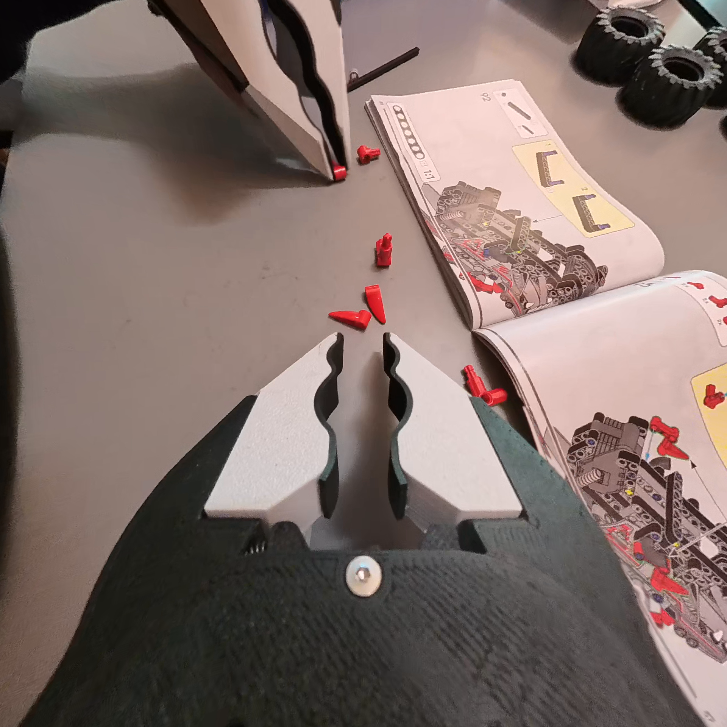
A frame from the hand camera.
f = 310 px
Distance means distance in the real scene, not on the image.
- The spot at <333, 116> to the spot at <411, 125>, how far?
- 72 mm
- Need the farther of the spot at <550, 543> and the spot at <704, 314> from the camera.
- the spot at <704, 314>
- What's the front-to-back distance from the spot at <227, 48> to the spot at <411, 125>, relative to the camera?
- 77 mm
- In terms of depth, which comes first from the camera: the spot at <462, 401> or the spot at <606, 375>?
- the spot at <462, 401>
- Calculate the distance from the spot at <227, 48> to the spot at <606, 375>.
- 241 mm
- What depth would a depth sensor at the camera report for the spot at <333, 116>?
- 181 mm
